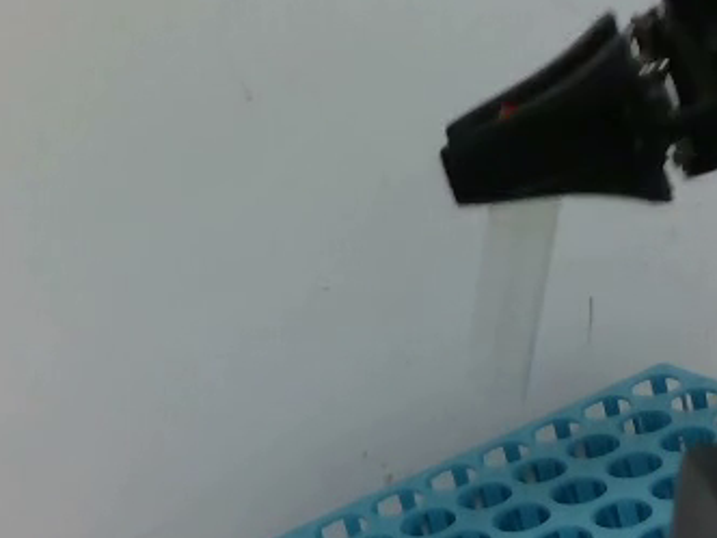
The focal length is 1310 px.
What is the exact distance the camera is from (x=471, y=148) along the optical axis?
47.3cm

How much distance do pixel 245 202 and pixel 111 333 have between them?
0.311 ft

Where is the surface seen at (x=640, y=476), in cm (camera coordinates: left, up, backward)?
(-13.4, -9.9, -65.0)

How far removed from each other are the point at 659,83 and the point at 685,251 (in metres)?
0.36

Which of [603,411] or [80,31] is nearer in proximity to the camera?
[80,31]

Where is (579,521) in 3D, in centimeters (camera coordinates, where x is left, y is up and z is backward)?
(-9.8, -11.2, -60.3)

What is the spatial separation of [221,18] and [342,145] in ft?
0.31

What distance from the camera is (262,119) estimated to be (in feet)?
2.17

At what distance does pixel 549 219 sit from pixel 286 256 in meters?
0.17

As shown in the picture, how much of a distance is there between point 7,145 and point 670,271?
408 mm

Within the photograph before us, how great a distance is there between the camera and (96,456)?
0.66 metres

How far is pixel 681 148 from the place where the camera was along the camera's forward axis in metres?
0.47

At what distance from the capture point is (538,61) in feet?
2.40

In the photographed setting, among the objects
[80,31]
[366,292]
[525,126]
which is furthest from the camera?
[366,292]

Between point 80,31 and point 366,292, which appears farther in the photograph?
point 366,292

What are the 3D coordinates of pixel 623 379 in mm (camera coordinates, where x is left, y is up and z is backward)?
(-158, -66, -809)

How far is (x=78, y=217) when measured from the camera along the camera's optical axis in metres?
0.63

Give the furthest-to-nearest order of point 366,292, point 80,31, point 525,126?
point 366,292
point 80,31
point 525,126

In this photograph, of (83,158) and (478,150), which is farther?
(83,158)

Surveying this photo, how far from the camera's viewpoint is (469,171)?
47.6 centimetres

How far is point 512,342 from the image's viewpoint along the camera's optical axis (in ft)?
2.50

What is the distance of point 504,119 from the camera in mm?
469

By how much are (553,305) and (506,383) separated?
0.05 meters
